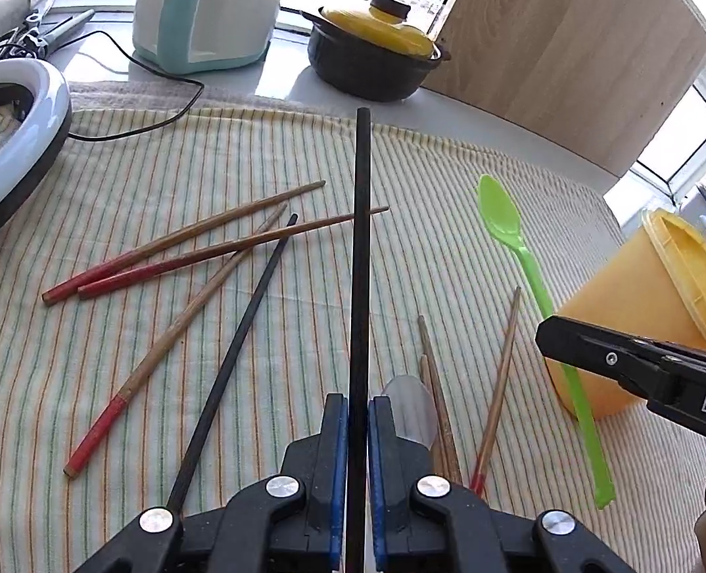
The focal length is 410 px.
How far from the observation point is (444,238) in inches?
13.05

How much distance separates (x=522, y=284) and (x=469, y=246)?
0.060 metres

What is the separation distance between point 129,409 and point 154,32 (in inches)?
14.20

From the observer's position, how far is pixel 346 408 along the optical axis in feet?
0.367

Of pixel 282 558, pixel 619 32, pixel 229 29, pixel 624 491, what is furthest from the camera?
pixel 619 32

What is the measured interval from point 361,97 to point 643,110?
0.606 m

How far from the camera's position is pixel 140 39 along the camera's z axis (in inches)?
12.96

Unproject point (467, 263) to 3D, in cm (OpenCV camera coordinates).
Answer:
(9.4, -1.9, 32.4)

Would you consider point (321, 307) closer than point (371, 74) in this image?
Yes

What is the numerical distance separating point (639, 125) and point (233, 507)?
914mm

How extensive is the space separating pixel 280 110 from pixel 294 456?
0.347 meters

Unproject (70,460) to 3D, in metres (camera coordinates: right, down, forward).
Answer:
(-0.127, 0.076, 0.136)

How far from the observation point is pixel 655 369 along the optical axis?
10.3cm

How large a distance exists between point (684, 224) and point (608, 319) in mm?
120

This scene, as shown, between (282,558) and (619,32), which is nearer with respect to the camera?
(282,558)

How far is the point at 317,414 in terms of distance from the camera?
8.04 inches

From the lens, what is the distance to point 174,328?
0.197 meters

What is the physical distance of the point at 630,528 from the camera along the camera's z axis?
0.730ft

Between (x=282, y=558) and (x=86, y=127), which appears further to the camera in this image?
(x=86, y=127)

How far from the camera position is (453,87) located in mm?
557

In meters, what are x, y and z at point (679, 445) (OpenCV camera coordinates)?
(0.345, 0.162, 0.299)

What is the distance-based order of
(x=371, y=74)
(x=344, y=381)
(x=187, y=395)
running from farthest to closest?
(x=371, y=74) → (x=344, y=381) → (x=187, y=395)

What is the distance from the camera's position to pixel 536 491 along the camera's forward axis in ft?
0.720
